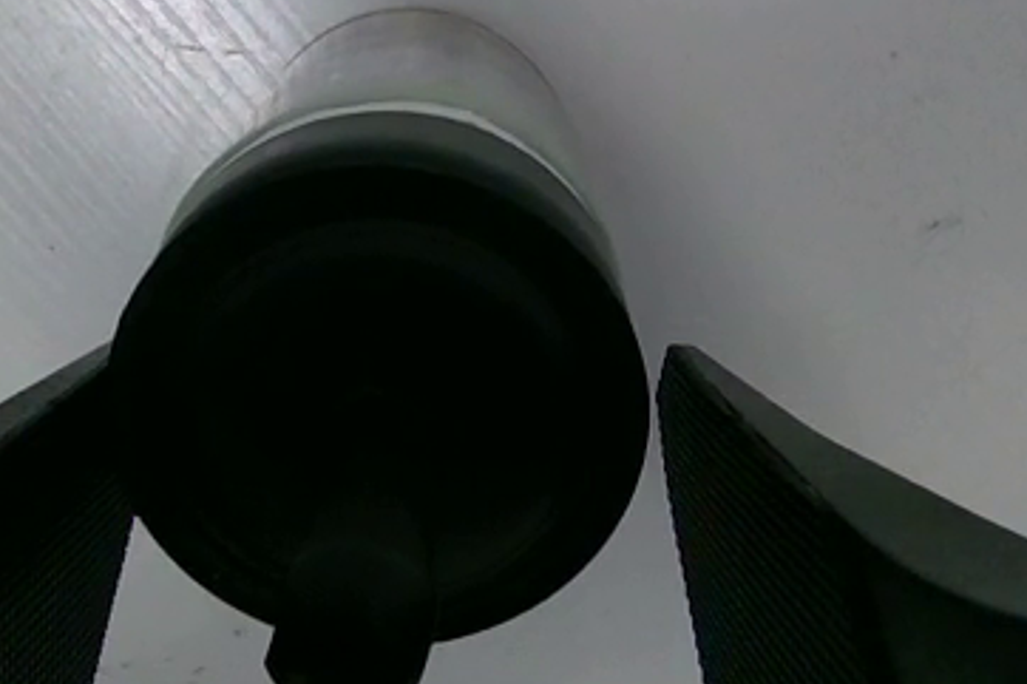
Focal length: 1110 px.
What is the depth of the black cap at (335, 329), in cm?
12.1
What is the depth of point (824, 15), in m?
0.208
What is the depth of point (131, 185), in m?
0.221
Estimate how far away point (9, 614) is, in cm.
10.5
